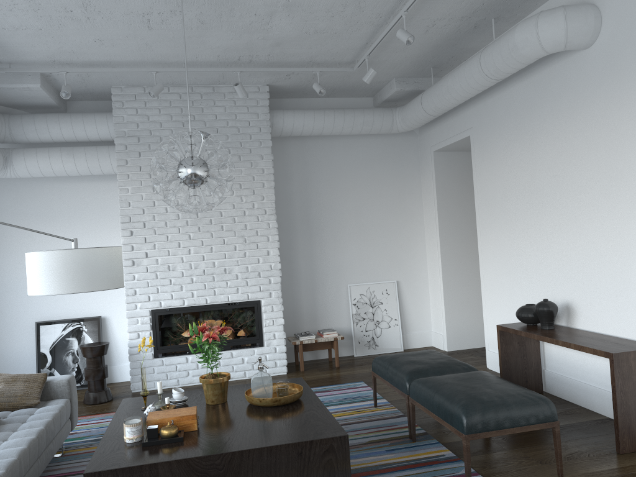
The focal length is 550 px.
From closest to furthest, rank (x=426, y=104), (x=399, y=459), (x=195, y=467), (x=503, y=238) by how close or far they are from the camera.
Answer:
1. (x=195, y=467)
2. (x=399, y=459)
3. (x=503, y=238)
4. (x=426, y=104)

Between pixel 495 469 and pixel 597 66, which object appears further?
pixel 597 66

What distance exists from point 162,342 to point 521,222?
150 inches

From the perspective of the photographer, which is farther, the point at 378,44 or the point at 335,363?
the point at 335,363

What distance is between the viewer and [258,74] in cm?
575

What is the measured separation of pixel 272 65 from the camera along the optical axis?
551 centimetres

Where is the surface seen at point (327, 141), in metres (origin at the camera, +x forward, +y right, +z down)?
(6.86, 0.11, -1.21)

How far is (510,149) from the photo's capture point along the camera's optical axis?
5.07 metres

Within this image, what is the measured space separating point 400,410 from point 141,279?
3000 millimetres

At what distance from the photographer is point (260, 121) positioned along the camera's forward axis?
609 centimetres

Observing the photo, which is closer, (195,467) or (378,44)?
(195,467)

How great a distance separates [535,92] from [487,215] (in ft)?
4.45

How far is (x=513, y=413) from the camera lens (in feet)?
10.1

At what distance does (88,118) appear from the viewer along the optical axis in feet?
19.1

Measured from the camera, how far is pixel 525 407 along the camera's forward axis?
3.09 metres

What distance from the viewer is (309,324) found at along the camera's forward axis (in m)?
6.76

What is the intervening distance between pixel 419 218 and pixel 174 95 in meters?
3.33

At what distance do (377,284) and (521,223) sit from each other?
2.34m

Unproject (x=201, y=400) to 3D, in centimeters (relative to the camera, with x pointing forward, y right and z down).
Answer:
(374, -79, 110)

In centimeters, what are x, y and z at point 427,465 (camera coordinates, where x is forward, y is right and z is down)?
(337, 67, 139)

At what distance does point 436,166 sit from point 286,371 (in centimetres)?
303

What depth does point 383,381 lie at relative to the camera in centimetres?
434

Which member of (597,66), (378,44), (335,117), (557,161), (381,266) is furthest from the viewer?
(381,266)
